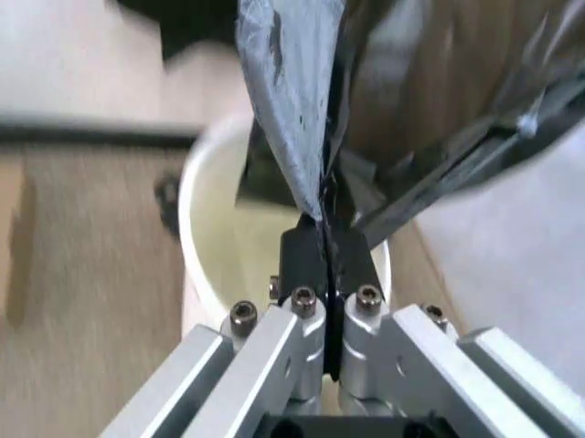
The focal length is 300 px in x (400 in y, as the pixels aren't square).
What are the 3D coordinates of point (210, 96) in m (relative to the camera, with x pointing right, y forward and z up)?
(-0.171, 0.618, 0.198)

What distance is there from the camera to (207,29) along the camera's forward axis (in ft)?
1.510

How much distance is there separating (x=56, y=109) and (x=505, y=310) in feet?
3.195

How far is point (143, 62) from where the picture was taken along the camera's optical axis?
0.522 meters

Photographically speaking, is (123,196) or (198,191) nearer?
(198,191)

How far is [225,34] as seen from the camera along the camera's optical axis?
476 mm

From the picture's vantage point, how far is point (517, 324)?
652 millimetres

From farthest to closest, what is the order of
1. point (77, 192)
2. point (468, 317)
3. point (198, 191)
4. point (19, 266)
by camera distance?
point (468, 317) → point (77, 192) → point (19, 266) → point (198, 191)

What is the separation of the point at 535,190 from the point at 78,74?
889mm

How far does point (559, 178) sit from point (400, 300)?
362 millimetres

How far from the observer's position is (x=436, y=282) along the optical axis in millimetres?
812

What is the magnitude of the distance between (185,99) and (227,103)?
0.288 ft

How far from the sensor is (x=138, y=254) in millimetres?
517

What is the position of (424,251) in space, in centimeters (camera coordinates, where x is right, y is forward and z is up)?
(37.5, 83.9, -6.2)

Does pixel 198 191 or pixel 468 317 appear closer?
pixel 198 191

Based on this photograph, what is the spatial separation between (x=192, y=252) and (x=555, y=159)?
27.14 inches

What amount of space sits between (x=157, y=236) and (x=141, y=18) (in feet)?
0.889

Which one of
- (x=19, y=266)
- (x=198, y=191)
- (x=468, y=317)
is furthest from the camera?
(x=468, y=317)

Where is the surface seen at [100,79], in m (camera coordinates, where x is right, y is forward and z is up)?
(-0.340, 0.517, 0.189)

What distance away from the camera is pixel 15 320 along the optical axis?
414mm

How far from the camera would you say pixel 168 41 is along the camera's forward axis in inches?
18.66

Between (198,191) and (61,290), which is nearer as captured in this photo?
(198,191)

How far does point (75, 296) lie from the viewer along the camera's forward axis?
0.455 metres
